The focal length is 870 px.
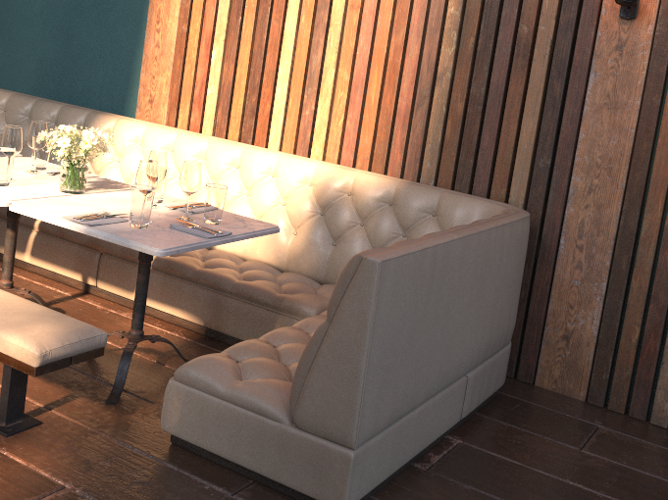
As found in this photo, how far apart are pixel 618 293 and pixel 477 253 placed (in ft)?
3.33

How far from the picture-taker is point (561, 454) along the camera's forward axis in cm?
358

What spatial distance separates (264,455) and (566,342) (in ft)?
6.02

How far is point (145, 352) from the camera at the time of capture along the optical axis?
3.99 metres

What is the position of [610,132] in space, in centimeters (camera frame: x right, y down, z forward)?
(127, -54, 394)

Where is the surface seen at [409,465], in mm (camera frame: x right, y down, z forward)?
(277, 778, 3281)

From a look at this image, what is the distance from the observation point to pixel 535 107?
4083 millimetres

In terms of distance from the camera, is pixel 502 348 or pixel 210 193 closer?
pixel 210 193

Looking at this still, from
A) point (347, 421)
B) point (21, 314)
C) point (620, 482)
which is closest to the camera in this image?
point (347, 421)

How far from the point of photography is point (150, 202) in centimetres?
335

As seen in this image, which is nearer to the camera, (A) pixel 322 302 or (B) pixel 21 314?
(B) pixel 21 314

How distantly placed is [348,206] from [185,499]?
6.29 feet

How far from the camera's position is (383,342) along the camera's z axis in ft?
9.12

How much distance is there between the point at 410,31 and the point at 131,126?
1817mm

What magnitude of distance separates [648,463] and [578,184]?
125 cm

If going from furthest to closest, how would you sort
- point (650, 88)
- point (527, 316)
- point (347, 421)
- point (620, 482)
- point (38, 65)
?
1. point (38, 65)
2. point (527, 316)
3. point (650, 88)
4. point (620, 482)
5. point (347, 421)

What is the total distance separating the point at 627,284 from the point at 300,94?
1979mm

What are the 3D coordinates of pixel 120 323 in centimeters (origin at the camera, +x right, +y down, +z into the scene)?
(-103, 35, 430)

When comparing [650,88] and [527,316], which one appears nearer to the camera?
[650,88]

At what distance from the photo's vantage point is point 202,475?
3.02 m

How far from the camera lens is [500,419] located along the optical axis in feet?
12.6

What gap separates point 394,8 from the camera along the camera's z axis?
441 cm

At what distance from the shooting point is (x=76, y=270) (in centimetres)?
465
